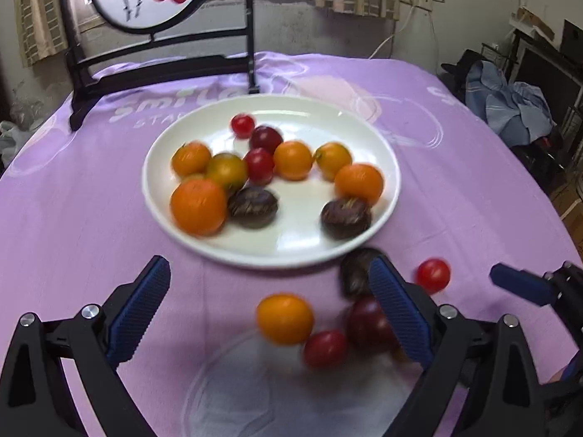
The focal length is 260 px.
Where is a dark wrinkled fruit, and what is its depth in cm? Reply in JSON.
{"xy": [253, 206], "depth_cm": 20.0}
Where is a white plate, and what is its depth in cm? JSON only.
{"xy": [294, 240], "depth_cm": 20.4}
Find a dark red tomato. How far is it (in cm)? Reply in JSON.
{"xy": [433, 274], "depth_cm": 16.2}
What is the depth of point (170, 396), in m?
0.120
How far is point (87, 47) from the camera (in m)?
0.795
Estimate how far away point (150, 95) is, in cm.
41.1
